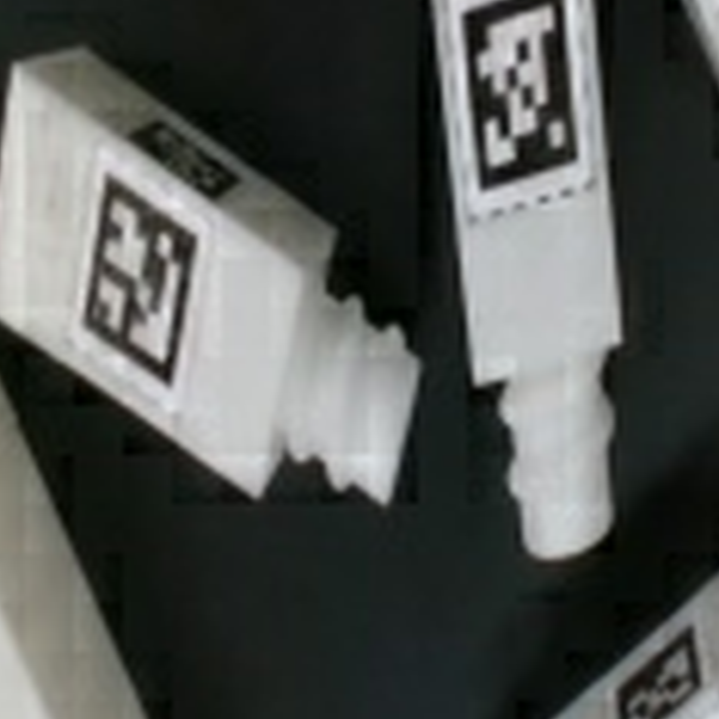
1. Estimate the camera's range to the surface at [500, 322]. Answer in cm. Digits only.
19.4
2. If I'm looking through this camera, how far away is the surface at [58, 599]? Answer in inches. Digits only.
9.6
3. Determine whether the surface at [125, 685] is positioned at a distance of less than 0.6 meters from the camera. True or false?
True.
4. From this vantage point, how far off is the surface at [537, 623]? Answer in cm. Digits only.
23.2
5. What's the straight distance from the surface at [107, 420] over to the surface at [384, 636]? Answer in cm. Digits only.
7.4
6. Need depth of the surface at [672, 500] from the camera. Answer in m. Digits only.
0.221
